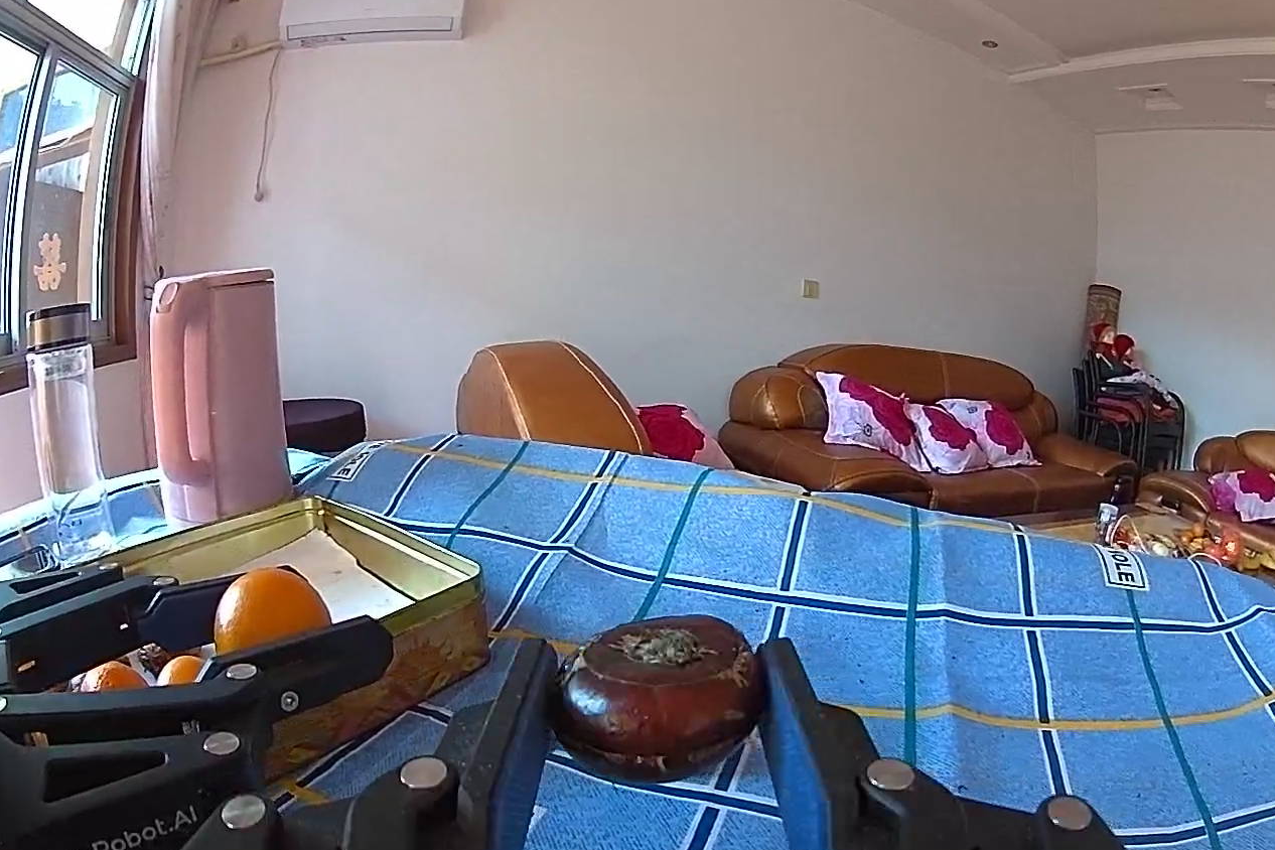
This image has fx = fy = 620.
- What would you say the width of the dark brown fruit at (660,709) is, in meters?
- 0.037 meters
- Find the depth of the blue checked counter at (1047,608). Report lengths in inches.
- 12.3 inches
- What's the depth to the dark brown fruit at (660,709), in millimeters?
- 97 millimeters
